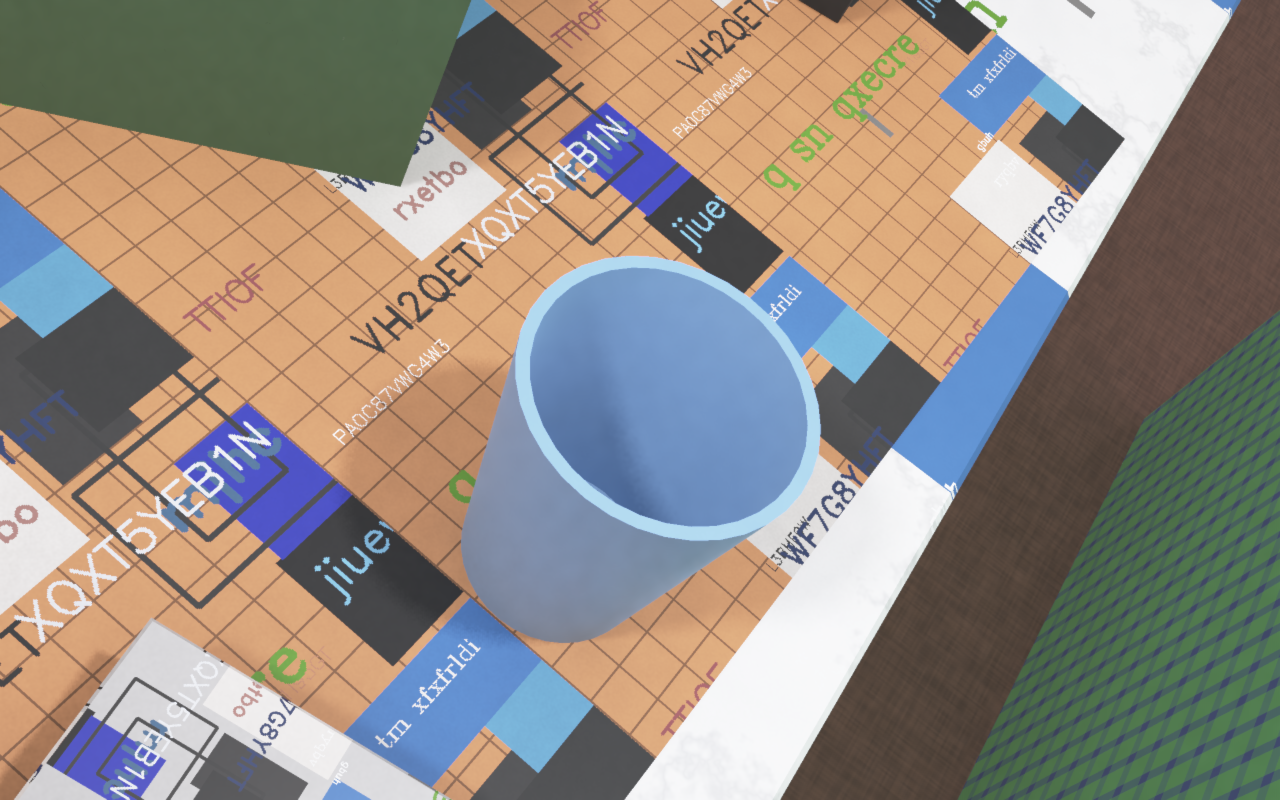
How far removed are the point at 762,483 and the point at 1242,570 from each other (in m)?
0.97

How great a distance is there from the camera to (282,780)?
310 millimetres

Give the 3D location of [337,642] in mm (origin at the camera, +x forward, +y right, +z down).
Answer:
(357, -68, 55)

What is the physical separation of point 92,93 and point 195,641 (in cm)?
14.3

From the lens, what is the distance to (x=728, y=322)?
348mm

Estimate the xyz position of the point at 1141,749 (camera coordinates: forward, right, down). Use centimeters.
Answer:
(114.5, 36.1, 25.2)

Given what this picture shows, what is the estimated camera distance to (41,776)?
29.5 cm

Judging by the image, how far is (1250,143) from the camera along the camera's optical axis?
6.874 feet

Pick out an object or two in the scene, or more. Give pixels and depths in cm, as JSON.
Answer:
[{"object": "cup", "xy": [643, 432], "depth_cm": 37.9}]

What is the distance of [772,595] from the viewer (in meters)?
0.41

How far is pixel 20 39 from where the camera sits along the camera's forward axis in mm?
378

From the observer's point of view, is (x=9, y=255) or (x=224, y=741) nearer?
(x=224, y=741)

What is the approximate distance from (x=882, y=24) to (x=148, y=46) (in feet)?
0.83

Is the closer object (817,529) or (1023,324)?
(817,529)

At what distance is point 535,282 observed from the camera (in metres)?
0.43

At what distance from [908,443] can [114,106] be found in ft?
0.75

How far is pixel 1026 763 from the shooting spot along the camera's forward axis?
1.34 meters

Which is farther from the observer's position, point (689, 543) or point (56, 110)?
point (56, 110)
